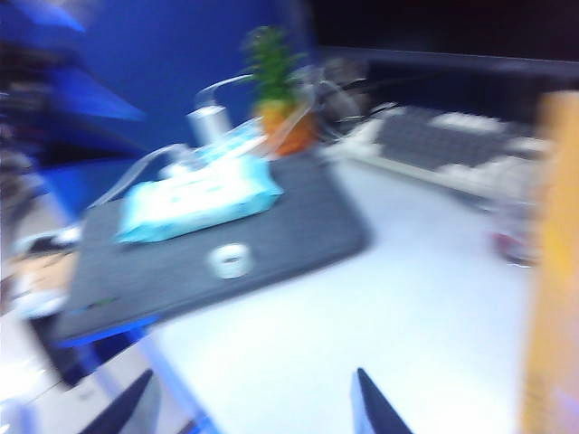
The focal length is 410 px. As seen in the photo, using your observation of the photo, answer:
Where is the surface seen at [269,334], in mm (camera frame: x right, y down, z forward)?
(-28, 132, 456)

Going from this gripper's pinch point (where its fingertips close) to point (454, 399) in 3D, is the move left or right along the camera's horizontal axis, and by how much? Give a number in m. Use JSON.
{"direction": "right", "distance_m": 0.147}

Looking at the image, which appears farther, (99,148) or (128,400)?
(99,148)

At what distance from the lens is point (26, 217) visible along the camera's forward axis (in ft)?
3.913

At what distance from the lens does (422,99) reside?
2.406ft

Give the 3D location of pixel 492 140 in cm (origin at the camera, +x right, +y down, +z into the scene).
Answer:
(27.2, -10.3, 56.8)

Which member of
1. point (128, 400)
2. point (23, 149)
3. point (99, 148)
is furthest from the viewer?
point (99, 148)

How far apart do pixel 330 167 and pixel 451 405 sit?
0.433 m

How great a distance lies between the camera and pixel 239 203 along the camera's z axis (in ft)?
1.927

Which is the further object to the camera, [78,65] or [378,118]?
[378,118]

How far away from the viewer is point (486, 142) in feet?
1.868

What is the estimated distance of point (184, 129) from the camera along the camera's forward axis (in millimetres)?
787

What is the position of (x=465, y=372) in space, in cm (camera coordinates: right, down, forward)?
(15.4, 14.1, 37.2)

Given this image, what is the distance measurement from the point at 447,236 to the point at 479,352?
0.164m

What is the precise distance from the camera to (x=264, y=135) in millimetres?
727

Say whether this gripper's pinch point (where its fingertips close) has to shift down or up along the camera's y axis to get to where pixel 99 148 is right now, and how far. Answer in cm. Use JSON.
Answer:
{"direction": "up", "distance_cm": 9.0}

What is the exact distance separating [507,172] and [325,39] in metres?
0.334

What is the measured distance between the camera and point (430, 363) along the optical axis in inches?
15.22

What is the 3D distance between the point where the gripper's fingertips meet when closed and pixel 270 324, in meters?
0.381

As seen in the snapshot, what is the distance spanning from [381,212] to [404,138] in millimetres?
139

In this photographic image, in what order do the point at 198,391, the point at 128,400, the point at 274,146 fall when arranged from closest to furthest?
1. the point at 128,400
2. the point at 198,391
3. the point at 274,146

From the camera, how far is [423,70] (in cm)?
68.9

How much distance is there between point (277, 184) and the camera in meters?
0.656

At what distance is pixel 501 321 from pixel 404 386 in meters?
0.118

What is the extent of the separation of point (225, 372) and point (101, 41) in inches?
21.75

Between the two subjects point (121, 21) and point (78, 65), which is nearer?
point (78, 65)

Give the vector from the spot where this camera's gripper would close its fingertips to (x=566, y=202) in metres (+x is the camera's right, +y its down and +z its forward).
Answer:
(0.110, -0.042, 0.058)
